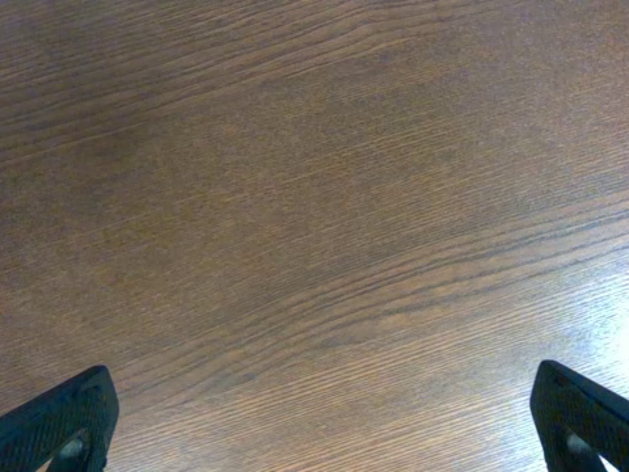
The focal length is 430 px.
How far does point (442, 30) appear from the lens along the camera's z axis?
265 millimetres

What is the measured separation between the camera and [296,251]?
0.862ft

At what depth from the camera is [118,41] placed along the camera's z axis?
264mm

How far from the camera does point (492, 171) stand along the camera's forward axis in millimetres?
264

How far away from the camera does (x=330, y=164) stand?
264mm

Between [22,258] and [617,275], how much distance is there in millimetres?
371

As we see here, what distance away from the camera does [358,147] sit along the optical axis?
264 mm

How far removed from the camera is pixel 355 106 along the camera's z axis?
10.40 inches

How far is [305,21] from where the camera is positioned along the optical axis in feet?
0.868

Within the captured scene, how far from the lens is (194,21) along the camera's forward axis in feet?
0.867

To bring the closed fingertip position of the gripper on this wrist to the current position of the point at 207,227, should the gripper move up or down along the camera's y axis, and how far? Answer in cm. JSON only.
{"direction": "up", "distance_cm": 3.9}

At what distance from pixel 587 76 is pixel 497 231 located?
0.116 m

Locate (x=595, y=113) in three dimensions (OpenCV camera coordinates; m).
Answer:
(0.180, -0.078, 0.265)

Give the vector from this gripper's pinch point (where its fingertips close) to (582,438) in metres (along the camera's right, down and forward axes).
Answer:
(0.048, 0.004, -0.018)

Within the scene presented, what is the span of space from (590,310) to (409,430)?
13.8cm

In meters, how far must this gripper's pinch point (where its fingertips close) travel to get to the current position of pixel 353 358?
0.173

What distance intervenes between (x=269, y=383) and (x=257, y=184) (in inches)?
4.82

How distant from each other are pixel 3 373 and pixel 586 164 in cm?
38.4

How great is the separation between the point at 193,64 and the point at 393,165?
0.455ft

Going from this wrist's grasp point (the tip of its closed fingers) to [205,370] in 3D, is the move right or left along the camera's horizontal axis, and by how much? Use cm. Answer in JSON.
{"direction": "left", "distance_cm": 6.9}

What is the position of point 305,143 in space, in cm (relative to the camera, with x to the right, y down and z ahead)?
(-0.5, -5.7, 26.4)

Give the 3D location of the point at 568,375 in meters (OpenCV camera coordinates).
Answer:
(0.050, 0.028, 0.082)
